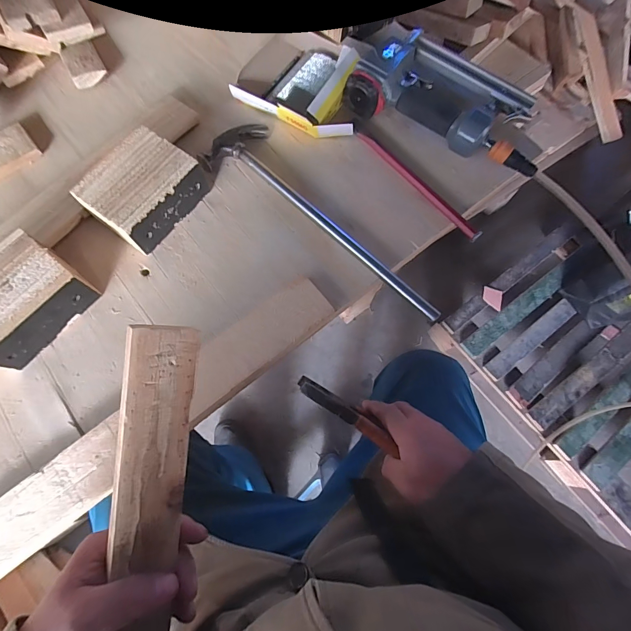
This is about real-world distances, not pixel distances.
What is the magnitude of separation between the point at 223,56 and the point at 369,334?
754 millimetres

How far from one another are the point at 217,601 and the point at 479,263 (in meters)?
1.049

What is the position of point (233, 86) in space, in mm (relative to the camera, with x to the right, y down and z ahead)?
(-114, -318, 505)

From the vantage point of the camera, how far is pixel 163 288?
1.443ft

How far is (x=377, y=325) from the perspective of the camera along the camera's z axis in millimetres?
1084

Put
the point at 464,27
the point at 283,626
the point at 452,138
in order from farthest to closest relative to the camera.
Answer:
the point at 464,27 > the point at 452,138 > the point at 283,626

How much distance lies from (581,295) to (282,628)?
101.2 centimetres

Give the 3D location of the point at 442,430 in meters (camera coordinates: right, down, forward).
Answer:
(0.139, 0.126, 0.398)

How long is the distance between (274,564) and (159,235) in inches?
15.08

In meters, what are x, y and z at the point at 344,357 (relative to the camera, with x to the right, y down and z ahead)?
(0.084, 0.123, 1.058)

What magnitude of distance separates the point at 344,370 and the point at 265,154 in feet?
2.249

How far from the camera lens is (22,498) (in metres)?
0.353

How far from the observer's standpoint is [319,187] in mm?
489

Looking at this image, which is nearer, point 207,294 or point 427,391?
point 207,294

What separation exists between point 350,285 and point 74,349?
0.328 m

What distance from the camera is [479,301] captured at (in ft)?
3.163

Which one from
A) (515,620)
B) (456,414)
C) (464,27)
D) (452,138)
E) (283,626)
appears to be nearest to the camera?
(283,626)

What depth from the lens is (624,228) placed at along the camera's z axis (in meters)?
0.811

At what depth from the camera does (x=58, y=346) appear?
414 mm

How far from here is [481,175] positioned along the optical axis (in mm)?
484

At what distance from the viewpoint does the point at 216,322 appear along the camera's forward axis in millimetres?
422

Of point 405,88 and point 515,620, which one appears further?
point 405,88

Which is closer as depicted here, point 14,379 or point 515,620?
point 515,620
